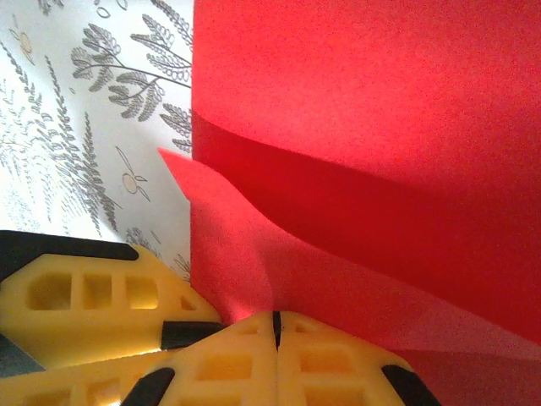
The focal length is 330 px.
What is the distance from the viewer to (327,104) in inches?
2.40

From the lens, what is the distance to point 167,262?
0.12 meters

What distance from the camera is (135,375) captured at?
8.4 cm

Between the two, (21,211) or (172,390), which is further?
(21,211)

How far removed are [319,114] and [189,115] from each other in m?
0.04

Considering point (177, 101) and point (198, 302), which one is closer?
point (177, 101)

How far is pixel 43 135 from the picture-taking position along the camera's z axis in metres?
0.15

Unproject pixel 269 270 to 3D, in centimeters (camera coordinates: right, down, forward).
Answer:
(-0.1, 1.8, 8.6)

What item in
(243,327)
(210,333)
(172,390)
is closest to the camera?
(172,390)

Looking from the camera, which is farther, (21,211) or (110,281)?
(21,211)

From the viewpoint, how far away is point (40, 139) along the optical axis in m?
0.16

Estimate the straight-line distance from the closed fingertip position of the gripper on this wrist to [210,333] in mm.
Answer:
24

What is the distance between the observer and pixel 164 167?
10.2 cm

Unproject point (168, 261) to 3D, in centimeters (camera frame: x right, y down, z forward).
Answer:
(-3.9, 2.2, 12.3)

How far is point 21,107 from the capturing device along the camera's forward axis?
157 mm

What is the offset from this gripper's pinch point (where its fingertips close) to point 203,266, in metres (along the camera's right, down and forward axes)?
(-0.024, -0.015, 0.013)

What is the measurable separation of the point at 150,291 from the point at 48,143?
0.10 meters

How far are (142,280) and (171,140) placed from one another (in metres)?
0.04

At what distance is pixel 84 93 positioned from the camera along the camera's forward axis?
0.382 feet

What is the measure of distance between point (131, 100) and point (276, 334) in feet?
0.26

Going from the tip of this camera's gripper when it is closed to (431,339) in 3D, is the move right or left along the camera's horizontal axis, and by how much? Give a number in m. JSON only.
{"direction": "right", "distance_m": 0.031}

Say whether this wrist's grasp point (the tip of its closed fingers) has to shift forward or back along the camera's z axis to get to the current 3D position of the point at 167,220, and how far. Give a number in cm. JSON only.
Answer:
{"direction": "forward", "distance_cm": 1.9}

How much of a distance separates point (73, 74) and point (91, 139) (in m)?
0.02

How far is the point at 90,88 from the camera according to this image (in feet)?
0.37

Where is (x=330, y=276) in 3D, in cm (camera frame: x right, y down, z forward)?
(1.3, 1.7, 7.5)

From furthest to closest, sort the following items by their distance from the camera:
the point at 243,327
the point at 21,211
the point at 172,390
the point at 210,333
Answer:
the point at 21,211, the point at 210,333, the point at 243,327, the point at 172,390
